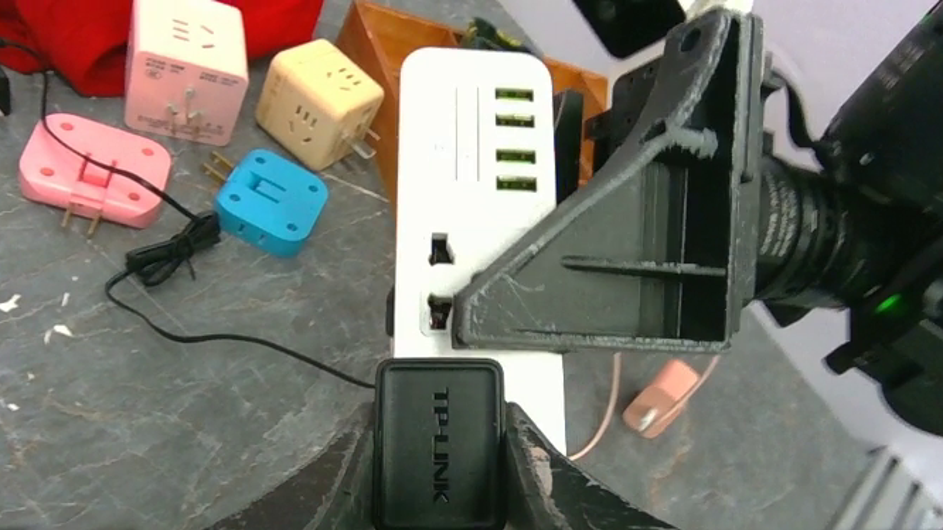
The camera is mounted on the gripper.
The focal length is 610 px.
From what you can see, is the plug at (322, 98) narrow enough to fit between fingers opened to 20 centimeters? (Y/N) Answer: Y
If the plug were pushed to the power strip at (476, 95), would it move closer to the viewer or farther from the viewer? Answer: closer
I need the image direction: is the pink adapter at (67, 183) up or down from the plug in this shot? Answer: down
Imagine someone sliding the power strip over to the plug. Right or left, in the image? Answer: left
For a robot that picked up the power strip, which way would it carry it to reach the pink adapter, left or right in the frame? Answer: left
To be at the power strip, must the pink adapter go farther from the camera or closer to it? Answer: closer
